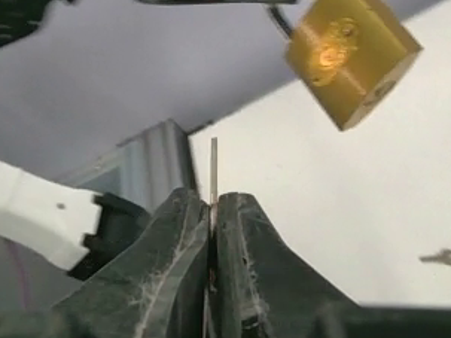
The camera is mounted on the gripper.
### Tell me the width of the padlock at (353,48) in the real world.
approx. 4.0 cm

